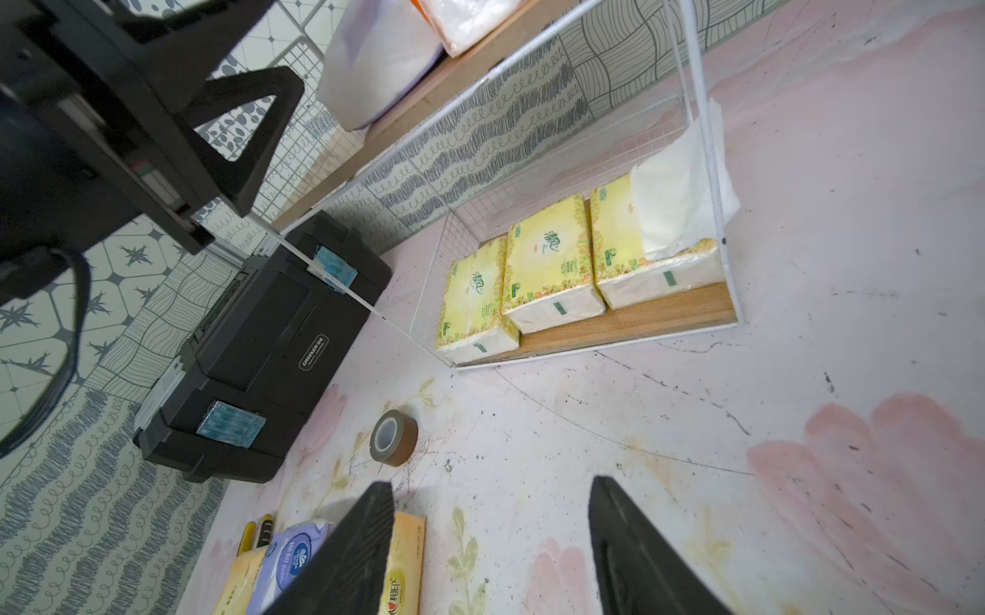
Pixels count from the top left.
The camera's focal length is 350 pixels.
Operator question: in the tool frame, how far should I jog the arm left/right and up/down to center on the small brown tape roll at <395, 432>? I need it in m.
left by 0.112 meters, then down by 0.225 meters
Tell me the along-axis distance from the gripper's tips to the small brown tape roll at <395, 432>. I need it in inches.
9.4 inches
